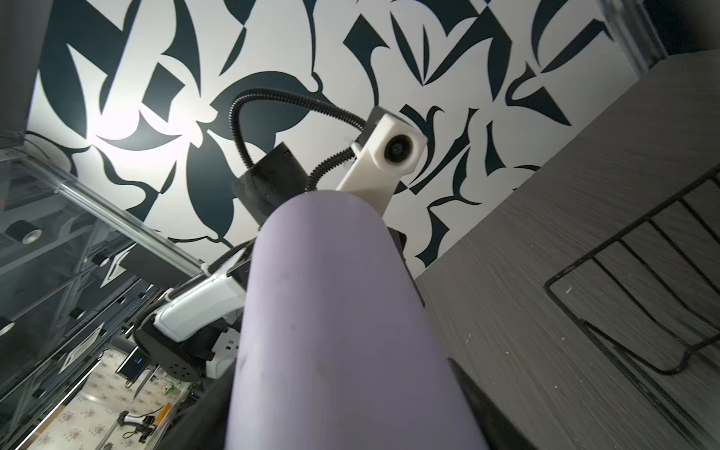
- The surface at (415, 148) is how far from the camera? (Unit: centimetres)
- about 18.0 centimetres
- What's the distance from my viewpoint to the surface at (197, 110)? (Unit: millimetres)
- about 542 millimetres
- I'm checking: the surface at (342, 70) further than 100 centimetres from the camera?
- no
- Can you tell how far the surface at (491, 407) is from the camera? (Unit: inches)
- about 2.8 inches
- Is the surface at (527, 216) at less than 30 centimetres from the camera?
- no
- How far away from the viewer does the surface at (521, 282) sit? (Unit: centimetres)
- about 40.4 centimetres
